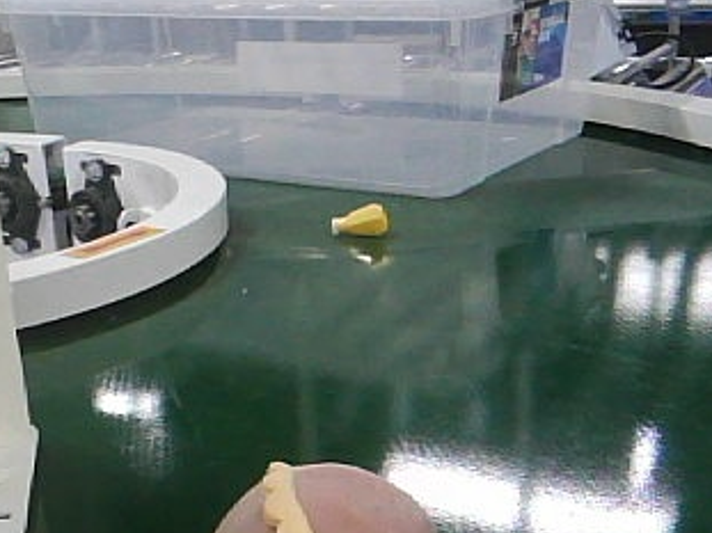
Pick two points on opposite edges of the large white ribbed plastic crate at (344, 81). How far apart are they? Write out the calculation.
Physical size ≈ 59.2 cm
Edges: (26, 81), (555, 81)
Apparent size = 555 − 26 = 529 px
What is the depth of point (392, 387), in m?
0.600
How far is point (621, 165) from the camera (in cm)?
108.1
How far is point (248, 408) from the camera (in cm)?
57.6
